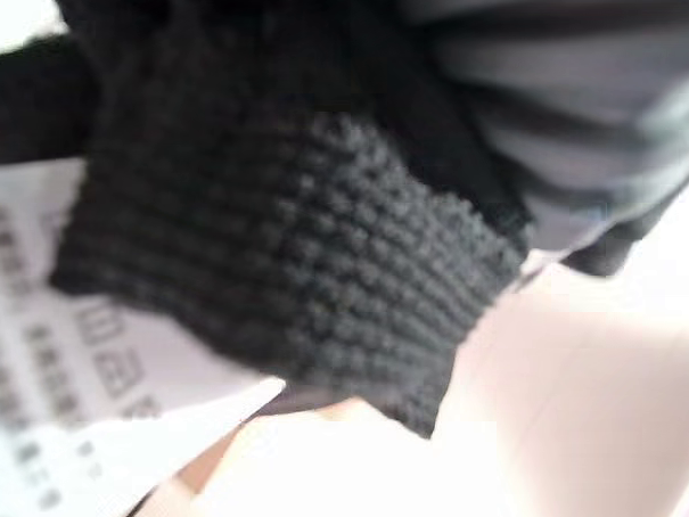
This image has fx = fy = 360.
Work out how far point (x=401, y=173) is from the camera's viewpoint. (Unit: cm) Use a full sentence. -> The z-distance from the camera to point (x=401, y=173) is 7.9 cm.
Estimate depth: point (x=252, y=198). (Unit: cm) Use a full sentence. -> The distance between the camera and point (x=252, y=198) comes out to 7.8 cm.
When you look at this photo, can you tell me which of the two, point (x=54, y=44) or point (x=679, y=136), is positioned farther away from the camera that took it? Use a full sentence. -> Comparing how far point (x=54, y=44) and point (x=679, y=136) are from the camera, the farther is point (x=54, y=44).
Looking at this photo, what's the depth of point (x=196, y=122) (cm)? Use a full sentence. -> Point (x=196, y=122) is at a depth of 8.0 cm.
